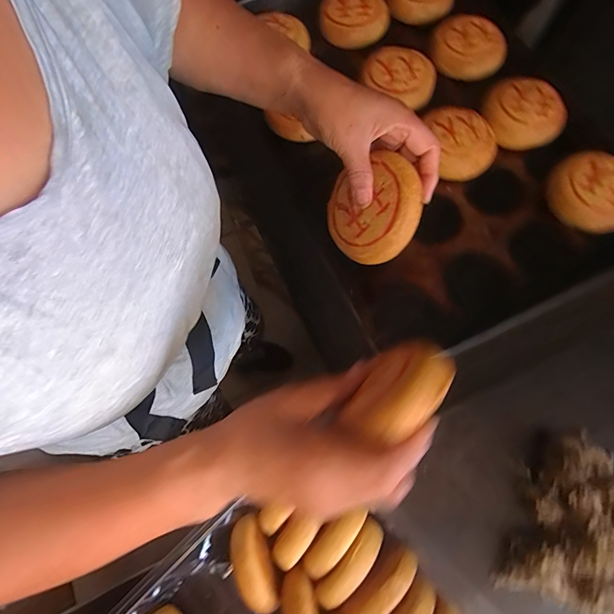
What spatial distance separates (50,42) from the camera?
0.608 feet

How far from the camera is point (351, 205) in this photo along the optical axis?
35.2 cm

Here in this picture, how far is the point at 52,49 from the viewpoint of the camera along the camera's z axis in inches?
7.32

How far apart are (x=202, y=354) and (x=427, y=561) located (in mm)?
433

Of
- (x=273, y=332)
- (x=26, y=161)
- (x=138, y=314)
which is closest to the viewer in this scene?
(x=26, y=161)

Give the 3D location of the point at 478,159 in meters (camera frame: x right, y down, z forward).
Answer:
(0.215, -0.185, 0.467)

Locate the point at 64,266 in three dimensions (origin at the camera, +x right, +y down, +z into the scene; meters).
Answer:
(-0.133, -0.022, 0.203)

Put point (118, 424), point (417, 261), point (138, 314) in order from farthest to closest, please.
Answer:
point (417, 261), point (118, 424), point (138, 314)

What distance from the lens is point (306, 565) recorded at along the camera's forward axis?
1.418ft

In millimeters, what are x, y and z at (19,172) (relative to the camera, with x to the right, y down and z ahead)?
(-133, -63, 173)

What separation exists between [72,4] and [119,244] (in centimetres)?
12.9

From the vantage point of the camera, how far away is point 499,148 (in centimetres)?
49.1

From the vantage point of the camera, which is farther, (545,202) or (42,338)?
(545,202)

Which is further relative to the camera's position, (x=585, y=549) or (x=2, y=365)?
(x=585, y=549)

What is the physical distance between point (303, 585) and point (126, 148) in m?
0.47

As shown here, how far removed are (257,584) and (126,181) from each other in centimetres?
42.9

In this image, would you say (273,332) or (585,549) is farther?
(273,332)

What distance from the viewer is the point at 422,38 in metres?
0.56

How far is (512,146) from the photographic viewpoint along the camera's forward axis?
500mm

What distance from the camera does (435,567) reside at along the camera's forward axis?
20.48 inches

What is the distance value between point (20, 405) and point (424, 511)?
538 mm

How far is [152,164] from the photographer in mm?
262

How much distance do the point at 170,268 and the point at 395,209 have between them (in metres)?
0.19
